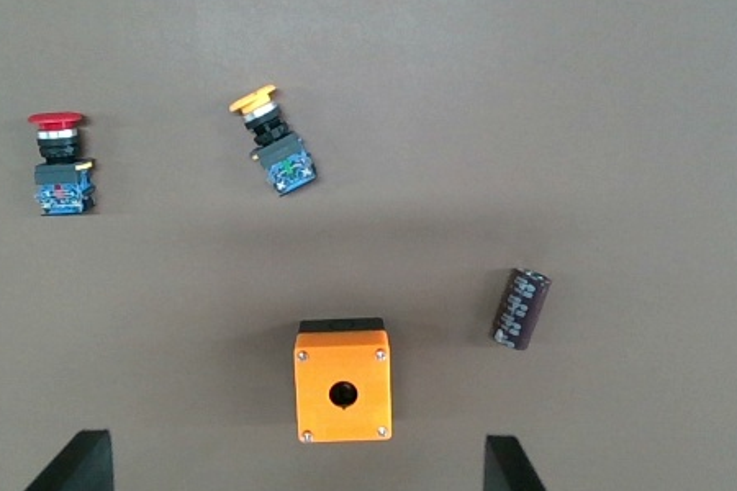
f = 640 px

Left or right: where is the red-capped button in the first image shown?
left

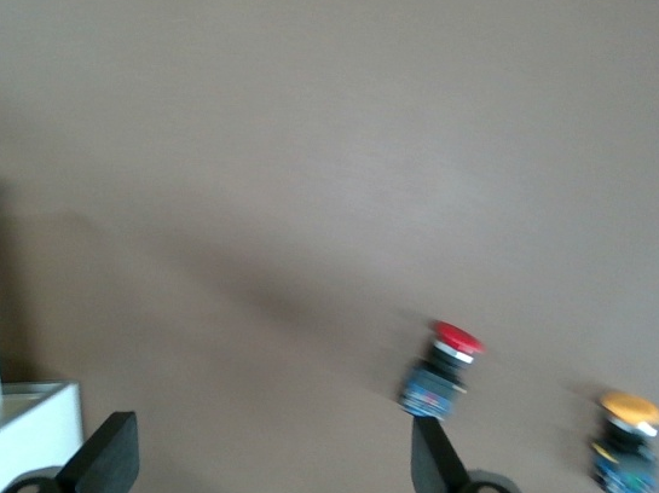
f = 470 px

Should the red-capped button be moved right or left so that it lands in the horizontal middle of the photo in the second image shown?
left

